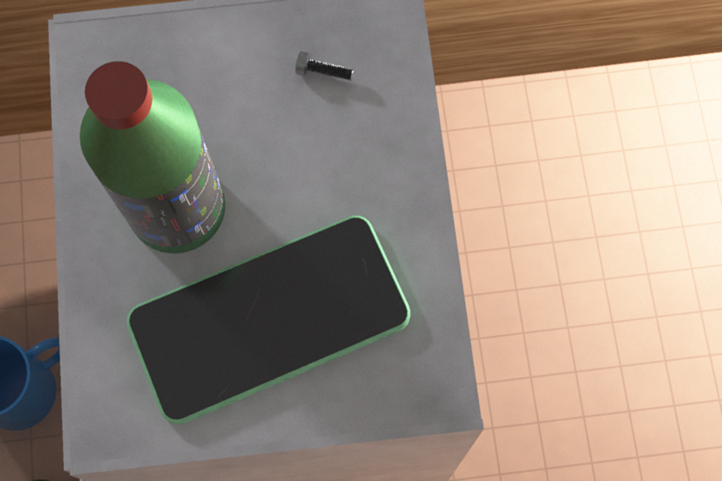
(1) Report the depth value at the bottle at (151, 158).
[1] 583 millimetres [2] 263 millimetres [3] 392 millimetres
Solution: 1
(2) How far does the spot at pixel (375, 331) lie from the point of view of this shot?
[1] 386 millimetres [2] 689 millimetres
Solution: 2
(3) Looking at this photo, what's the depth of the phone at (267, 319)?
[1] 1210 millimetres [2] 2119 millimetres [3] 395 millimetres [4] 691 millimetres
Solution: 4
